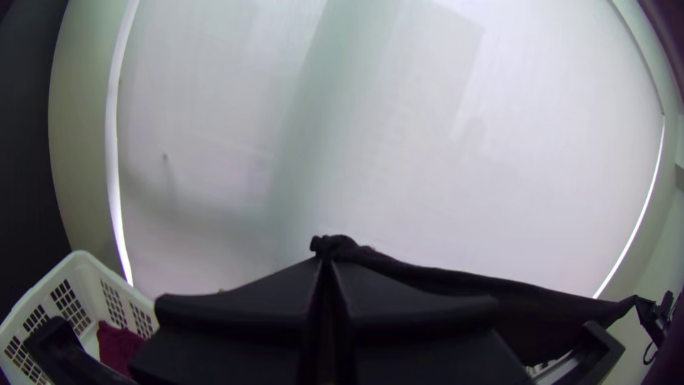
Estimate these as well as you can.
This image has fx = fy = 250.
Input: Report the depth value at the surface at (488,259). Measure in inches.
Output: About 18.1 in.
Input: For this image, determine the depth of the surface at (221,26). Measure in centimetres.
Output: About 34.6 cm.
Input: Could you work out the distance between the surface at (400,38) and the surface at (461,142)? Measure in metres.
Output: About 0.208 m.
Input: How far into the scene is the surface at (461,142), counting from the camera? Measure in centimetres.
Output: About 38.1 cm.
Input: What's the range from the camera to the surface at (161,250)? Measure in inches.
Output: About 22.9 in.
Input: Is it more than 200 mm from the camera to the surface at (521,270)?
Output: Yes.
